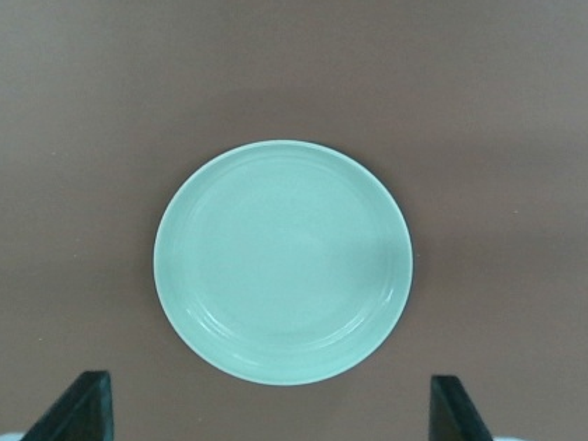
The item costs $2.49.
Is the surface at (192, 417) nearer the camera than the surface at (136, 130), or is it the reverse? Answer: The surface at (136, 130)
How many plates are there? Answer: One
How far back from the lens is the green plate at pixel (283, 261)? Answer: 442 mm
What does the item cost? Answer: $2.49
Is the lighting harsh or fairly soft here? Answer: Fairly soft and dim
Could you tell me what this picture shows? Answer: An empty pale turquoise-green plate sits on a plain brown surface, with dark gripper tips visible at the lower edge.
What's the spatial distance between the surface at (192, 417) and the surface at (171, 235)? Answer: 174 mm
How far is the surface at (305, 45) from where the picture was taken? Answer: 399 mm
